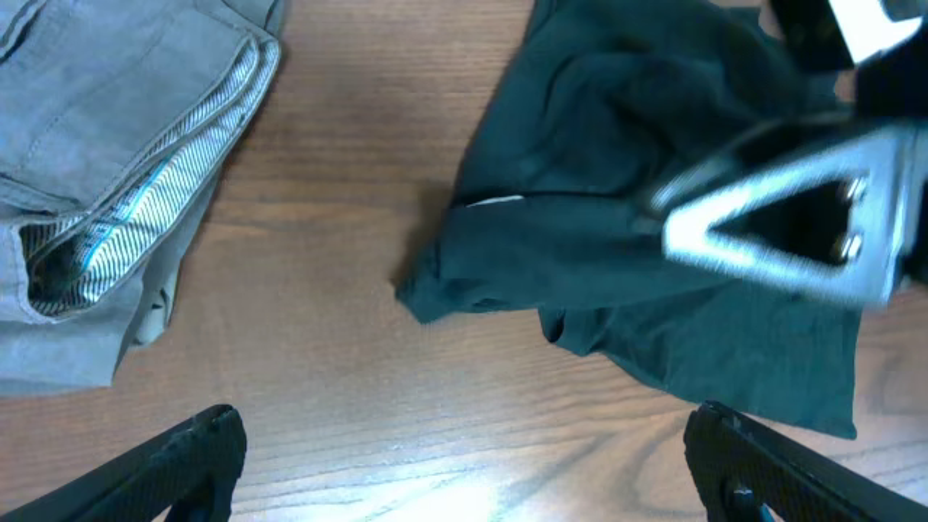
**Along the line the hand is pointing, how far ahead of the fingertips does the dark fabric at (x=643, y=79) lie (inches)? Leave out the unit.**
13.8

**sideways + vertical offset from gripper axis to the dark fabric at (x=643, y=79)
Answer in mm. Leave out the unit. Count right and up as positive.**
(146, 37)

